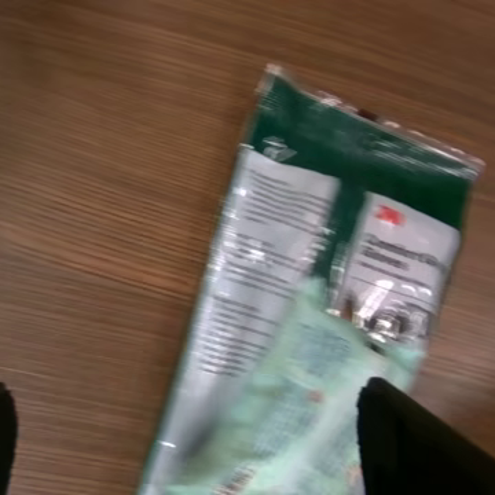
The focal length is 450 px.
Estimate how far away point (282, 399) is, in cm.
20.4
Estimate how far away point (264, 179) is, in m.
0.234
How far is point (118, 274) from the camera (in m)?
0.235
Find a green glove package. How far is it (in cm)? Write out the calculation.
Position in the image: (334, 248)
Endpoints: (204, 279), (426, 345)
Span in pixels = sqrt((426 - 204)^2 + (345 - 279)^2) = 232 px
Physical span: about 12.7 cm
Distance = focal length * physical span / span in pixels = 450 * 12.7 / 232 = 24.6 cm
